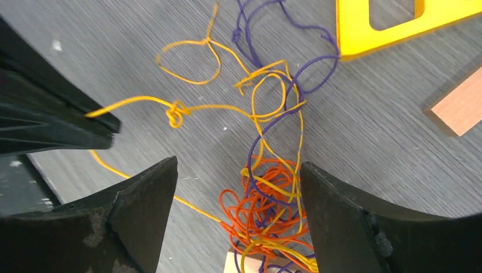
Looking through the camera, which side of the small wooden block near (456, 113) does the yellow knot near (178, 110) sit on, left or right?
Left.
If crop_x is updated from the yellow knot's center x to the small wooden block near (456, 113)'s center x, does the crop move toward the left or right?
Right.
